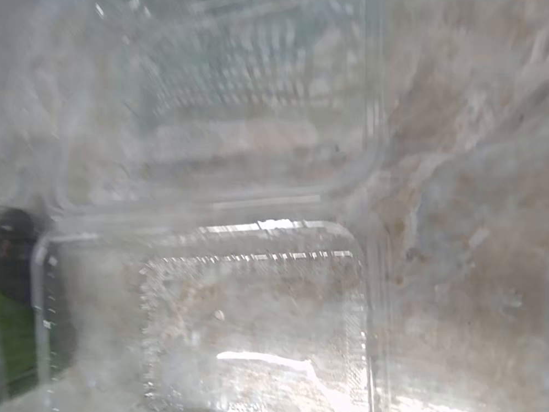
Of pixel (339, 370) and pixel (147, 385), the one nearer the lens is pixel (339, 370).
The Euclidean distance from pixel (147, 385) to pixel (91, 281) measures 3.1 inches.
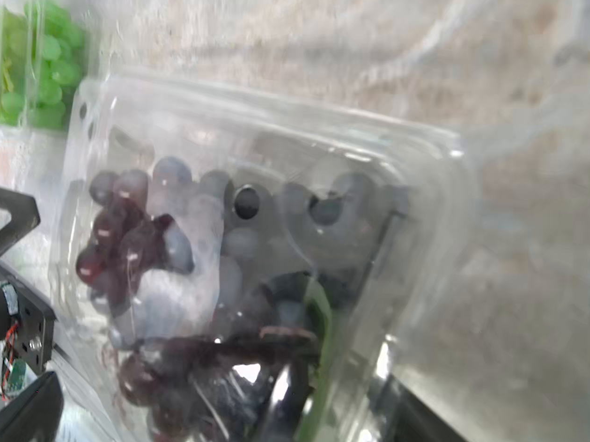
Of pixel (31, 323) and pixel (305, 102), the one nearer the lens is pixel (305, 102).
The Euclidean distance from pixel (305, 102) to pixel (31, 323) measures 14.5 inches.
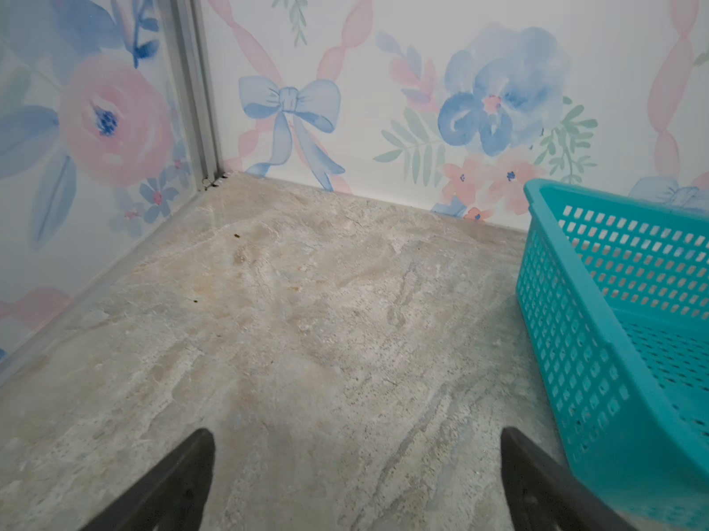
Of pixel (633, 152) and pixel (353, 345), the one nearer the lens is pixel (353, 345).
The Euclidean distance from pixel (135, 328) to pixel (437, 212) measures 16.0 inches.
